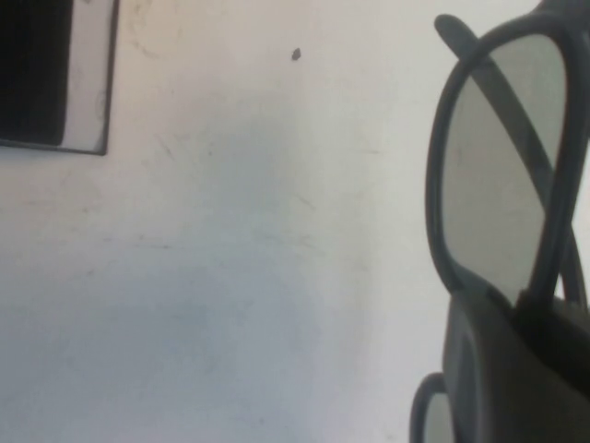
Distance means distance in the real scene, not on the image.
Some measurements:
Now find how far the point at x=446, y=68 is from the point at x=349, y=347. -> 4.3 inches
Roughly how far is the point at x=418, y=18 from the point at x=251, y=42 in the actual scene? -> 2.4 inches
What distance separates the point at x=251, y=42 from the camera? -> 8.1 inches
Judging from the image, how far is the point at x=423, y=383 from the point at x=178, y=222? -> 4.3 inches
